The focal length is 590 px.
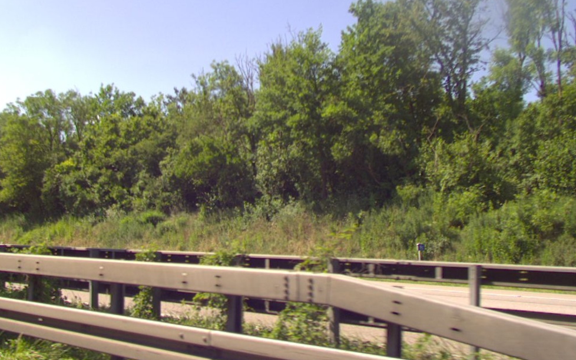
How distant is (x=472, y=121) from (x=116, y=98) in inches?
1488

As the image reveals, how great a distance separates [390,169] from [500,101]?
268 inches

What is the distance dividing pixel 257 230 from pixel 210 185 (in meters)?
9.21

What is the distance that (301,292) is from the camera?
53.7ft

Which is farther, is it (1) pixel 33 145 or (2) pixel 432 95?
(1) pixel 33 145

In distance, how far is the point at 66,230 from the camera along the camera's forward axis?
43481 mm

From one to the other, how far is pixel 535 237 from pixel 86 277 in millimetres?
17781

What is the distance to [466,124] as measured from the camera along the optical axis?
35.2 meters

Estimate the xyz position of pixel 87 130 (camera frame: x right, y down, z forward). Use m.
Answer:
(-20.05, -4.86, 57.07)

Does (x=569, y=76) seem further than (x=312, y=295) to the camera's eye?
Yes

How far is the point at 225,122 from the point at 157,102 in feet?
65.2

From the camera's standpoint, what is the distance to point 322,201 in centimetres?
3576

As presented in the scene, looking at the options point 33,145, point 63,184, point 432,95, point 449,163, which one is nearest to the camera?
point 449,163

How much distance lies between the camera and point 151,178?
150 ft

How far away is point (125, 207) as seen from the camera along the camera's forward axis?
43128mm

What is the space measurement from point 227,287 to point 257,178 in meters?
23.9

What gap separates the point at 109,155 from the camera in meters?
45.9

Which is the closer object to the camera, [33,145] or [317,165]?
[317,165]

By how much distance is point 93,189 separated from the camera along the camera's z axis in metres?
47.6

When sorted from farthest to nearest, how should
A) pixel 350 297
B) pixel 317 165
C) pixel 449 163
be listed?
1. pixel 317 165
2. pixel 449 163
3. pixel 350 297

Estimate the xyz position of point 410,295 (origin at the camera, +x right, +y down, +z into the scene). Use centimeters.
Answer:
(67, 63, 334)

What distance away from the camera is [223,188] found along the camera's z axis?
126 ft

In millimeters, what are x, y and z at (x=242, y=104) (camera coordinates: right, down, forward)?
(-3212, -5037, 40785)
